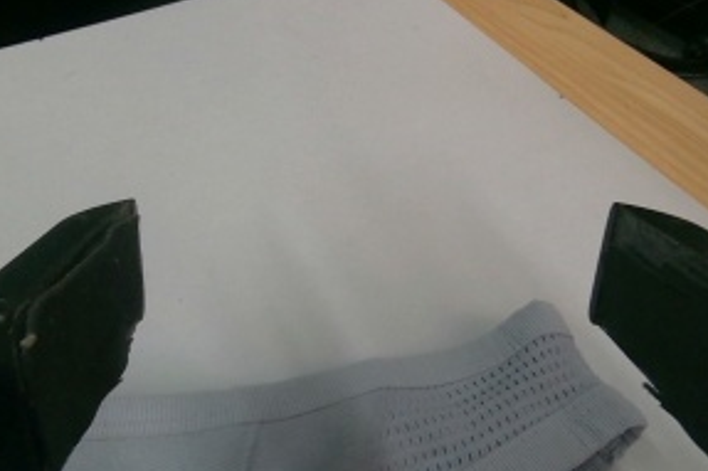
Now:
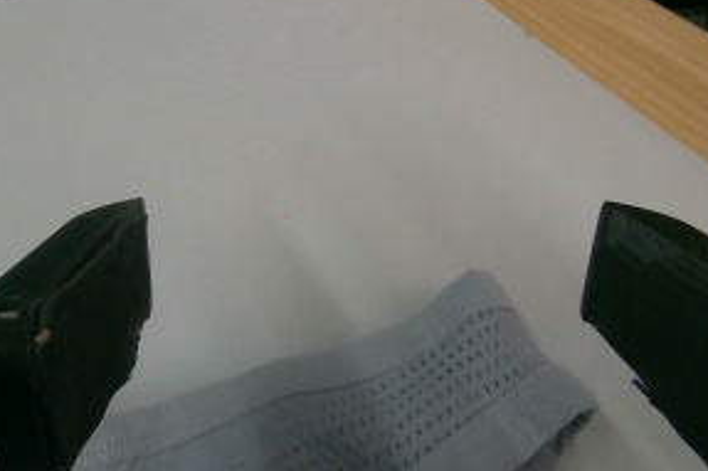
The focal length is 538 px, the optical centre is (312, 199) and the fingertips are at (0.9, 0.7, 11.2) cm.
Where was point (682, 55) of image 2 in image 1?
[696, 123]
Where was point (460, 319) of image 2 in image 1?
[525, 340]
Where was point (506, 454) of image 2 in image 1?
[563, 457]
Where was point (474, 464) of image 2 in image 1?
[532, 464]
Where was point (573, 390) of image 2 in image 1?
[624, 408]
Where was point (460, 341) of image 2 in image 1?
[525, 359]
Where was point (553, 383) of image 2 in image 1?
[606, 401]
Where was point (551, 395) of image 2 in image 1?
[604, 411]
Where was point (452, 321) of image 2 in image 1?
[518, 342]
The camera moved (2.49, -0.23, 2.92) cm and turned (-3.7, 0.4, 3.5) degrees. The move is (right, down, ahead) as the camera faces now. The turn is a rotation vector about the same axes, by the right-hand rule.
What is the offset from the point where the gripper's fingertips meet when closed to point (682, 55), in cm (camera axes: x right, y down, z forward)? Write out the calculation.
In image 1: (696, 123)
Lens distortion: small
Without the rotation = (696, 123) rotated by (3.7, -0.4, -3.5) degrees = (689, 64)
Shift in y = 64 − 55 = 9 px, too small to triangulate
Estimated depth ≈ 27.1 cm
Right of the camera ≈ 18.8 cm
Down from the camera ≈ -7.3 cm
Offset = (right, down, depth) − fingertips = (18.8, -7.3, 27.1) − (0.9, 0.7, 11.2) = (17.9, -8.0, 15.9) cm
Between the fingers? no
